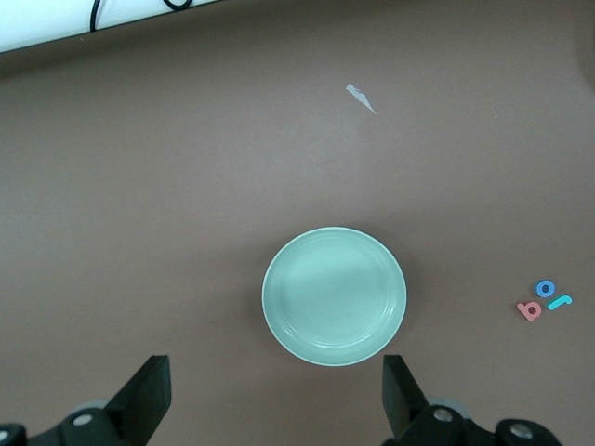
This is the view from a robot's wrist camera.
As the crow flies, the surface at (144, 263) to the surface at (256, 19) is 0.374 m.
A straight line from the surface at (489, 378) to the surface at (530, 389) would be 0.062 m long.
Judging by eye, the surface at (256, 19) is 0.480 m from the camera.
The distance from the surface at (495, 101) to the surface at (134, 247) is 0.543 m.
